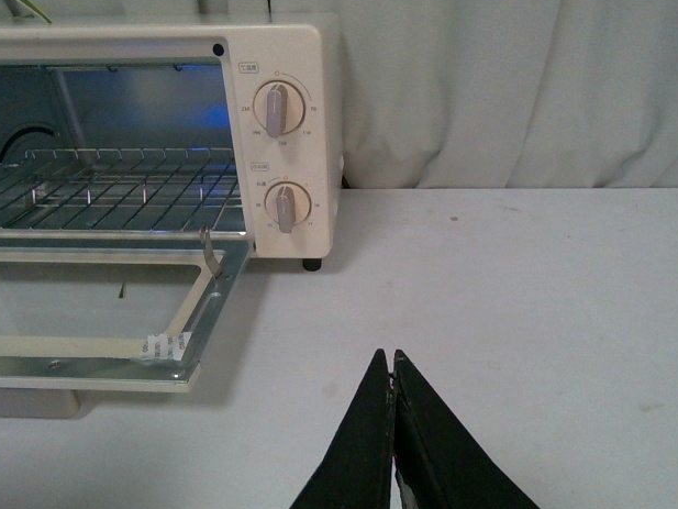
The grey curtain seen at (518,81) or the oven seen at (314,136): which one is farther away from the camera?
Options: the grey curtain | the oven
the grey curtain
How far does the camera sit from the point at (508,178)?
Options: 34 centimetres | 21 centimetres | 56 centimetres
56 centimetres
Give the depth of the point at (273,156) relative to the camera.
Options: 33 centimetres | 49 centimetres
33 centimetres
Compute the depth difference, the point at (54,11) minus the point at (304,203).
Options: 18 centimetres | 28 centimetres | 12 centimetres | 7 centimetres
12 centimetres
